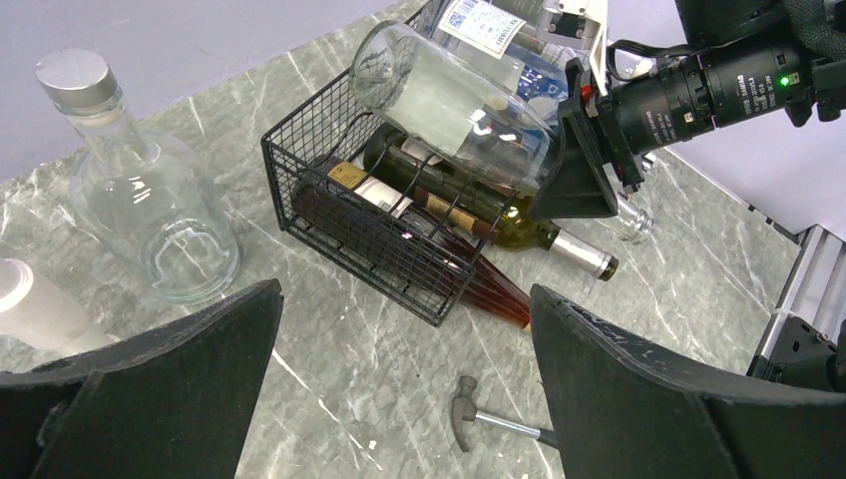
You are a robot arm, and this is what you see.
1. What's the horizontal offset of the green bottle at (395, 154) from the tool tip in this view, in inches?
1.0 in left
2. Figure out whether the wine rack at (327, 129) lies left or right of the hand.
left
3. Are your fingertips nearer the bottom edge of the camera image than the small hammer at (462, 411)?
nope
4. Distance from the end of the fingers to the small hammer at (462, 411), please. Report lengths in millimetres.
about 285 mm
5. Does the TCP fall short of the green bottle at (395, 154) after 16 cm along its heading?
yep
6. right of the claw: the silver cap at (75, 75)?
nope
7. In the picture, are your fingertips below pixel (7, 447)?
nope
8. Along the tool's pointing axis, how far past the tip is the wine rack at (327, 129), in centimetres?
about 37.3 cm
